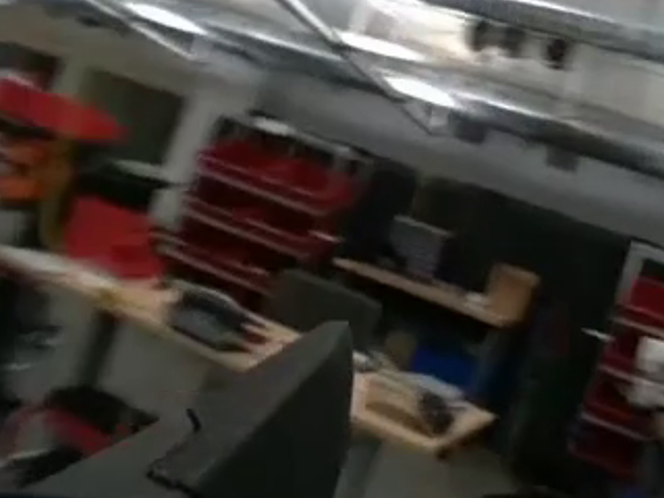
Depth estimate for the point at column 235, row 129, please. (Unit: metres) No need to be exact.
5.9 meters
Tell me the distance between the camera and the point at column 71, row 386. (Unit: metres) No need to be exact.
3.2 meters
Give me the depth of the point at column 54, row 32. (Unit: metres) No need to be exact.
6.1 meters
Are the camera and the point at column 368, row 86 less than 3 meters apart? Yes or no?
no
